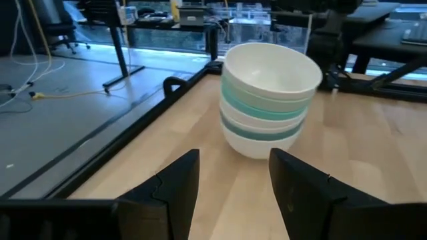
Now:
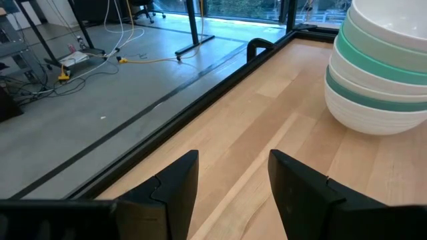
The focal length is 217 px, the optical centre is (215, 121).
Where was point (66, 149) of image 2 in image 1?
out of view
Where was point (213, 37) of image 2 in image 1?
[143, 67]
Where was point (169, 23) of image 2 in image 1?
[94, 53]
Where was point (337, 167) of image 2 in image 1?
[233, 195]
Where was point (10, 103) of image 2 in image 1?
out of view
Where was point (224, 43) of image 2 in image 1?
[155, 73]
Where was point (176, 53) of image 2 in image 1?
[104, 85]
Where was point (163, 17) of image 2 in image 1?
[87, 47]
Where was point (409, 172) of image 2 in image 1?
hidden
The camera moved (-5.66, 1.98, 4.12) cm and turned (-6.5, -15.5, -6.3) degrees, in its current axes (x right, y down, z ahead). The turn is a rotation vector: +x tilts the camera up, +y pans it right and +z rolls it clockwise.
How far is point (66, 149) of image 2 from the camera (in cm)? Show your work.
Same point in image 1: out of view, so can't triangulate
Depth by eye ≈ 176.0 cm
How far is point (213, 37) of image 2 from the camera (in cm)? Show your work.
Same point in image 1: (143, 67)
Lens distortion: small
With the camera's turn undone = (143, 67) rotated by (6.5, 15.5, 6.3) degrees = (210, 39)
Disparity in x = 210 − 213 = -3 px, too small to triangulate
Depth by eye ≈ 346.3 cm
